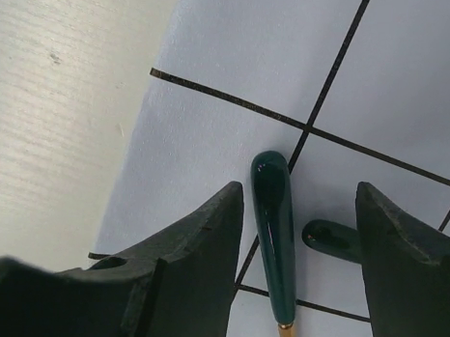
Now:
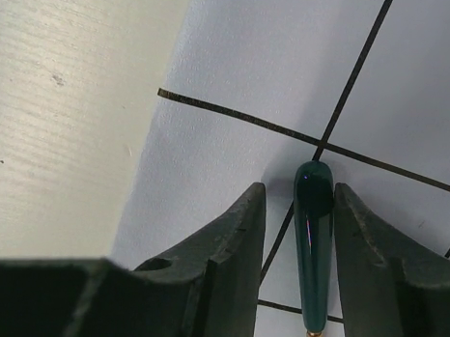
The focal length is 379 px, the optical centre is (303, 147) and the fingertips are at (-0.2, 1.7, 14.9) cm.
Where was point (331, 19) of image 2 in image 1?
[317, 7]
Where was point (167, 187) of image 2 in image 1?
[157, 167]
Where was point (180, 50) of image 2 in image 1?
[172, 32]
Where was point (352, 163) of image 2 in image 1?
[336, 148]
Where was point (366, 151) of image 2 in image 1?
[349, 136]
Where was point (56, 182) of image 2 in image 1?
[48, 160]
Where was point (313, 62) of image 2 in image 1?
[299, 47]
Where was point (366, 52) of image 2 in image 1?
[349, 40]
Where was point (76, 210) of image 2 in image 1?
[67, 188]
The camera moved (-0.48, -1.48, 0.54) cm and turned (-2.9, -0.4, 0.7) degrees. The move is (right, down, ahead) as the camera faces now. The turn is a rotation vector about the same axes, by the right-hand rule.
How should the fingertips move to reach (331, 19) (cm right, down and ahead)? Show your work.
Same point in image 1: (317, 7)
Lens distortion: small
With the camera's turn undone = (317, 7) rotated by (2.9, 0.4, -0.7) degrees = (318, -15)
Disparity in y = -15 − 19 = -34 px
Pixels from centre = -15 − 147 = -162 px
Depth = (focal length × move down − pixels from centre × move ahead) ÷ disparity = (379 × (-1.48) − (-162) × 0.54) ÷ (-34) = (-560.92 − (-87.48)) ÷ (-34) = -473.44 ÷ (-34) = 13.9 cm
Right of the camera = (x − centre x) × depth ÷ focal length = (331 − 303) × 13.9 ÷ 379 = 1.0 cm
Down from the camera = (y − centre y) × depth ÷ focal length = (19 − 147) × 13.9 ÷ 379 = -4.7 cm
Offset = (right, down, depth) − fingertips = (1.0, -4.7, 13.9) − (-0.2, 1.7, 14.9) = (1.2, -6.4, -1.0) cm
Between the fingers? no
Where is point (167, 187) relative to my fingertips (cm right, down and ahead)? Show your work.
Same point in image 1: (157, 167)
Lens distortion: small
With the camera's turn undone = (157, 167) rotated by (2.9, 0.4, -0.7) degrees = (160, 150)
Disparity in y = 150 − 187 = -37 px
Pixels from centre = 150 − 147 = 3 px
Depth = (focal length × move down − pixels from centre × move ahead) ÷ disparity = (379 × (-1.48) − 3 × 0.54) ÷ (-37) = (-560.92 − 1.62) ÷ (-37) = -562.54 ÷ (-37) = 15.2 cm
Right of the camera = (x − centre x) × depth ÷ focal length = (167 − 303) × 15.2 ÷ 379 = -5.5 cm
Down from the camera = (y − centre y) × depth ÷ focal length = (187 − 147) × 15.2 ÷ 379 = 1.6 cm
Offset = (right, down, depth) − fingertips = (-5.5, 1.6, 15.2) − (-0.2, 1.7, 14.9) = (-5.3, -0.1, 0.3) cm
Between the fingers? no
